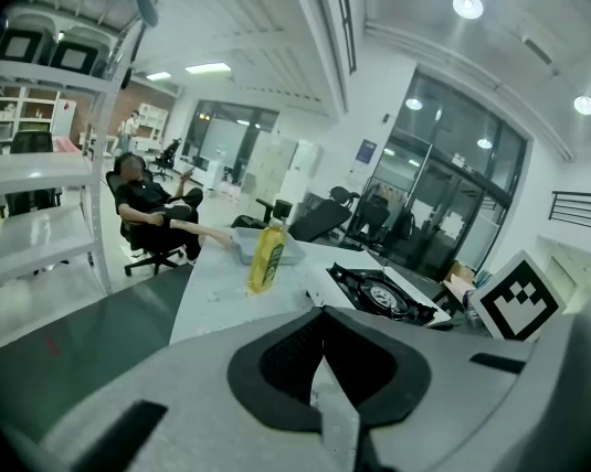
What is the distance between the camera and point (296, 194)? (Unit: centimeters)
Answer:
That's 306.6 cm.
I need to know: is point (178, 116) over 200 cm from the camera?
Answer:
yes
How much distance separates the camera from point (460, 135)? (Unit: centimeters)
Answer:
Roughly 223.6 cm.
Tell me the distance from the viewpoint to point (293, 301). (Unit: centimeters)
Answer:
The camera is 36.7 cm from point (293, 301).
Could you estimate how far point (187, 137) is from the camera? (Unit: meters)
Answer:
4.475 m or so.
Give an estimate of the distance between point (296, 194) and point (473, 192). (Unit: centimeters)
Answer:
Just about 392.5 cm.
